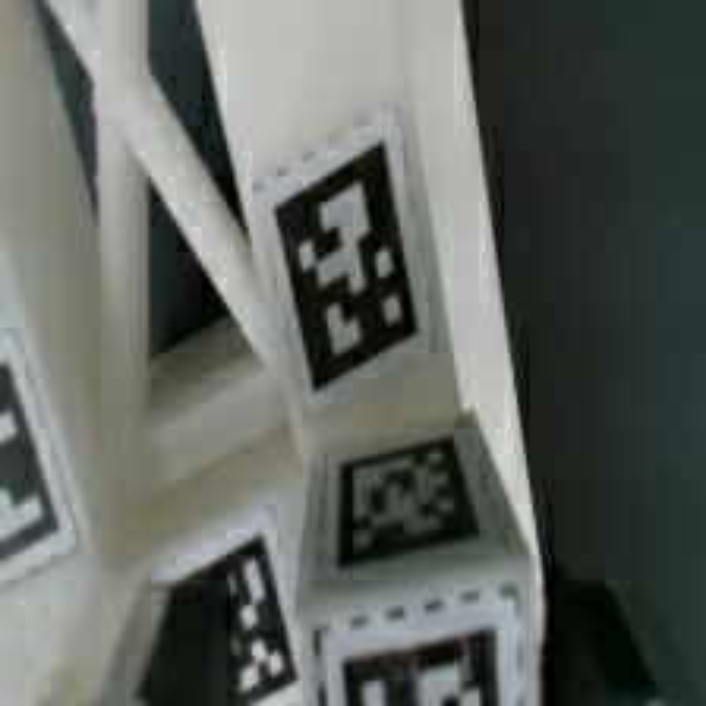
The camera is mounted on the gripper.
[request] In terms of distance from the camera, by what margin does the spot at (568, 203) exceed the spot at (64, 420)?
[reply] approx. 0.075 metres
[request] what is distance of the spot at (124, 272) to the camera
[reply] approx. 0.095 metres
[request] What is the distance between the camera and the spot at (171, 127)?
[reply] approx. 0.094 metres
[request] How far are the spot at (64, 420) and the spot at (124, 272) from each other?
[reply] approx. 0.018 metres
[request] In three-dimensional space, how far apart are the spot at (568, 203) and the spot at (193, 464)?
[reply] approx. 0.129 metres
